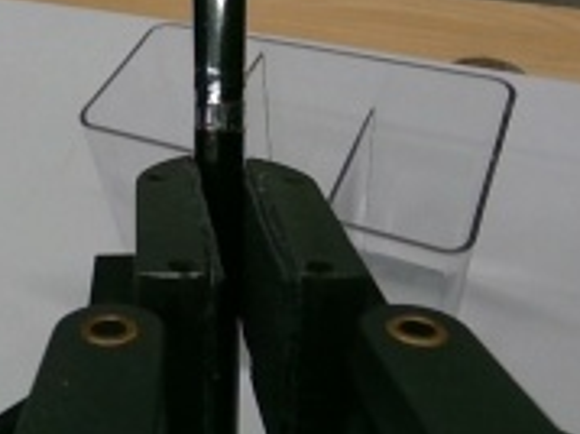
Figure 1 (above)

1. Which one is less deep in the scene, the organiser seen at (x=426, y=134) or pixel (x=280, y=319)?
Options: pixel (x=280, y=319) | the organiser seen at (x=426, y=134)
pixel (x=280, y=319)
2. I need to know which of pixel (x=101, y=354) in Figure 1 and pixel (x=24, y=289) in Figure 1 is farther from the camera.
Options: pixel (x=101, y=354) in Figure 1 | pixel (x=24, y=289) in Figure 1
pixel (x=24, y=289) in Figure 1
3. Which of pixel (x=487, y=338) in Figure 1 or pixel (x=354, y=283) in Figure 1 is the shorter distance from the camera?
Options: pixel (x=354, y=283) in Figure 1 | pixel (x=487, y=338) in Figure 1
pixel (x=354, y=283) in Figure 1
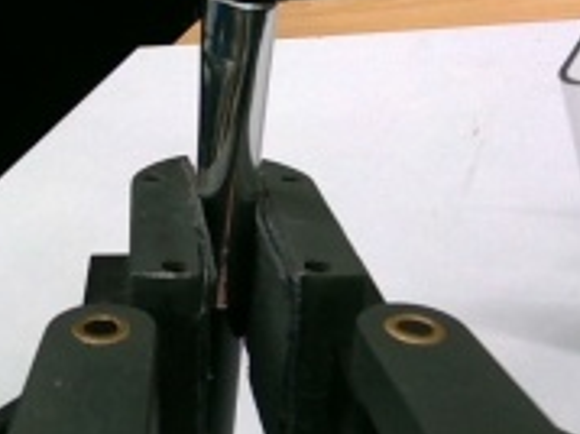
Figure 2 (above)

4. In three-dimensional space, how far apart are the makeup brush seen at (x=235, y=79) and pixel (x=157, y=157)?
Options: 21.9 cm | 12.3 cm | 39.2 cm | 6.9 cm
39.2 cm
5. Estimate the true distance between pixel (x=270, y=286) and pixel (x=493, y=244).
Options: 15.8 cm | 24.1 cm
24.1 cm
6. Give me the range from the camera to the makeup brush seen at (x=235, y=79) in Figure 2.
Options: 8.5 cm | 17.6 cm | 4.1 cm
8.5 cm
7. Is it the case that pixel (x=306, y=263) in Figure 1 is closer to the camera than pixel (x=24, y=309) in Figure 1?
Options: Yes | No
Yes
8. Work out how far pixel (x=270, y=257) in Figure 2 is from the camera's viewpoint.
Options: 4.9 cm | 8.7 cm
8.7 cm
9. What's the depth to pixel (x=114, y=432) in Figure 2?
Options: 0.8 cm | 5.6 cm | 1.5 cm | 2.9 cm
5.6 cm
